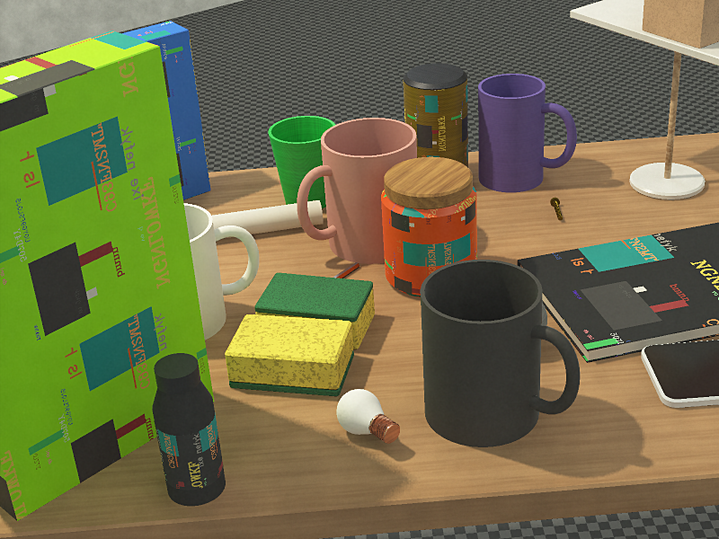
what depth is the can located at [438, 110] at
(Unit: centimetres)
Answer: It's roughly 116.6 cm from the lens.
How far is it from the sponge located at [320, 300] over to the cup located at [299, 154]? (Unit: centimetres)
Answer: 22.6 cm
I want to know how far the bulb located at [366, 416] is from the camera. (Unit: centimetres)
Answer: Maybe 85.5 cm.
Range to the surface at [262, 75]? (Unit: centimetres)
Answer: Depth: 325.4 cm.
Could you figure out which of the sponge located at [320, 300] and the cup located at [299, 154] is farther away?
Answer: My answer is the cup.
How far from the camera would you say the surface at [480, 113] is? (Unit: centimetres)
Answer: About 118.9 cm.
